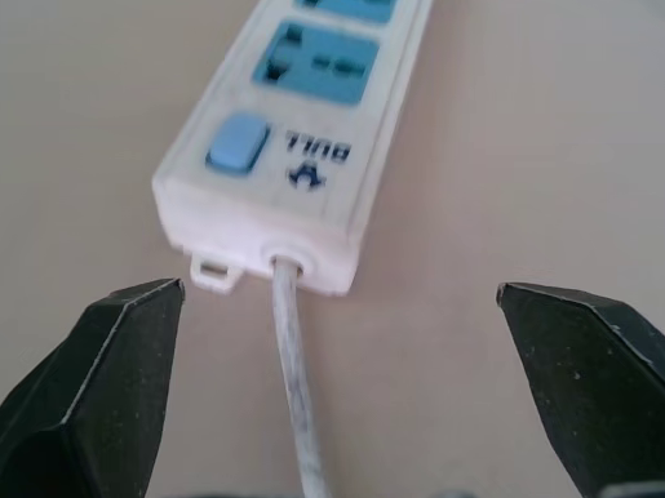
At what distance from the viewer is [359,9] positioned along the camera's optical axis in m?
0.182

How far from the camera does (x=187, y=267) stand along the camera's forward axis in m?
0.162

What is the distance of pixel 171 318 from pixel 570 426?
0.071m

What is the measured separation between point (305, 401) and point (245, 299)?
0.128 ft

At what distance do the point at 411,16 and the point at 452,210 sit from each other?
0.236 ft

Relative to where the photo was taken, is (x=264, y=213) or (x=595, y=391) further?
(x=264, y=213)

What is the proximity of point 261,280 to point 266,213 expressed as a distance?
0.115ft

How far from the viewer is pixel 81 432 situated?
58 millimetres

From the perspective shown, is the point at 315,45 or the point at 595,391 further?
the point at 315,45

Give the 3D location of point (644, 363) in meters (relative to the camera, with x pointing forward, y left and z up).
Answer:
(0.068, -0.040, -0.015)

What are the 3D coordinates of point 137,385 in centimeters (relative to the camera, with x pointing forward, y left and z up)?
(7.5, 2.9, -2.0)

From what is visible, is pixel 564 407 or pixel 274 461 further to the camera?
pixel 274 461

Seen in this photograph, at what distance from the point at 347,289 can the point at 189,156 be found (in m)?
0.060

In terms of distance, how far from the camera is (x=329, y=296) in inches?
6.47

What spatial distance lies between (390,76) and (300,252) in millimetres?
68

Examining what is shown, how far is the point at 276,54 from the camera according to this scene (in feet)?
0.532

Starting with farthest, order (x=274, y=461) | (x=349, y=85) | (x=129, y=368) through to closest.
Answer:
(x=349, y=85)
(x=274, y=461)
(x=129, y=368)

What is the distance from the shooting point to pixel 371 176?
0.482 feet

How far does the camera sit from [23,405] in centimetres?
5.9

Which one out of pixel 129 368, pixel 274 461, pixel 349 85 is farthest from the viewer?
pixel 349 85

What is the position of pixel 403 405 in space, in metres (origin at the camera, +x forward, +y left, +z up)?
(0.145, -0.020, -0.044)

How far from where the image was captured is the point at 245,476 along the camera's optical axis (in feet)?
0.408

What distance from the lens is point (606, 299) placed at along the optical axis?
0.270 ft
